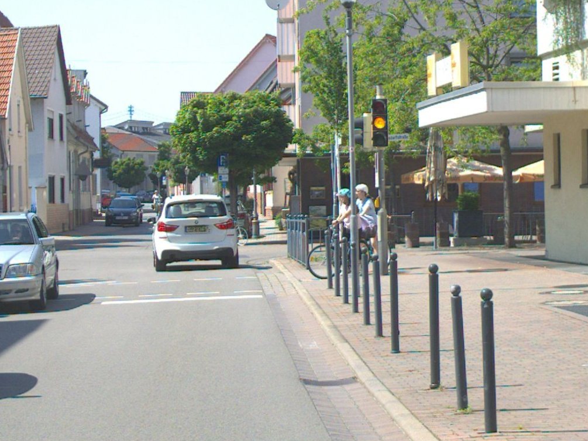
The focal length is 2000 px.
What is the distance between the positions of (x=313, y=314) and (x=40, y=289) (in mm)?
4489

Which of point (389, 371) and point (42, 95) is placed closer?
point (389, 371)

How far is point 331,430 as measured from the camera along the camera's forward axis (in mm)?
14118

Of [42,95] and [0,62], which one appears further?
[42,95]

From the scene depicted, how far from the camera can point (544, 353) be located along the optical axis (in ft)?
64.0

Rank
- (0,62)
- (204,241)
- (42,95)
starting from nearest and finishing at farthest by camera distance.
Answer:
1. (204,241)
2. (0,62)
3. (42,95)

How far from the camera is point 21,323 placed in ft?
88.9

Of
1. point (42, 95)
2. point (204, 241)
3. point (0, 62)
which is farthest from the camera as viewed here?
point (42, 95)

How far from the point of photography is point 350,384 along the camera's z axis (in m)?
18.1

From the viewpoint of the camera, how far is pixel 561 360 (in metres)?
18.8

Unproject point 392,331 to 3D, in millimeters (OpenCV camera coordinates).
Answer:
(1121, 1261, 22851)

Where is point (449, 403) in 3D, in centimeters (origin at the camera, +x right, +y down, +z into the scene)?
(119, 140, 1545)

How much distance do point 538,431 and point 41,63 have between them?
64321 mm

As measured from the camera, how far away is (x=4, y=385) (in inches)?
682

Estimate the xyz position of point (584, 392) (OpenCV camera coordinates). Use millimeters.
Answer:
(2285, 1349, 15866)

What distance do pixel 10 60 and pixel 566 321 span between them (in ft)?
158

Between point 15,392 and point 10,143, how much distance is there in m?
53.1

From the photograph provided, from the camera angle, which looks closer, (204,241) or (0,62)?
(204,241)

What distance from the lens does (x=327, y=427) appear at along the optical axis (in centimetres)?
1413

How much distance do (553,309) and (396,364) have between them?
6586 millimetres

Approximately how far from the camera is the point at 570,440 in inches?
501

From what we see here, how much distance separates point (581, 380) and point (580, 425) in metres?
3.42

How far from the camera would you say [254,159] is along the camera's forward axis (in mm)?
64910
